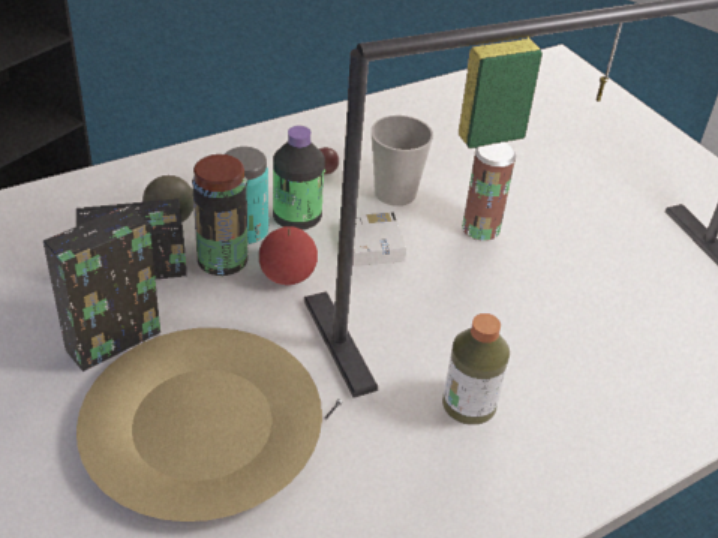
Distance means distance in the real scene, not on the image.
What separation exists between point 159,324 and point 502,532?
44.8 centimetres

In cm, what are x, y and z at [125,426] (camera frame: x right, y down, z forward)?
(-24.2, 16.3, 98.9)

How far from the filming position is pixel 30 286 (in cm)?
113.7

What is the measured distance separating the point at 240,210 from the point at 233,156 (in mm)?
64

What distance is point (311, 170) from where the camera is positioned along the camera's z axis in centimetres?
118.2

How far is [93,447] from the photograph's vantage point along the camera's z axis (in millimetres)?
959

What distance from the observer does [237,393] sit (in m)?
1.032

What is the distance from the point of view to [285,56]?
111.79 inches

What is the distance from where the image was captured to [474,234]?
1.240 meters

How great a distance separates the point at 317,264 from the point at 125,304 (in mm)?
265

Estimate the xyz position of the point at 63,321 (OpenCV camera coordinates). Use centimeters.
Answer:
(-31.7, 5.6, 102.0)

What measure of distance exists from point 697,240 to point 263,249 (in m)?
0.597

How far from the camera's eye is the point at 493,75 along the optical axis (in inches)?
34.65

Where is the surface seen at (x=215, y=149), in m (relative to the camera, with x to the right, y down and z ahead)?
(-0.210, -0.175, 1.364)

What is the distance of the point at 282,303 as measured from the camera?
114.2cm

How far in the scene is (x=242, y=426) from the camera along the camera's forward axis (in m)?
1.000
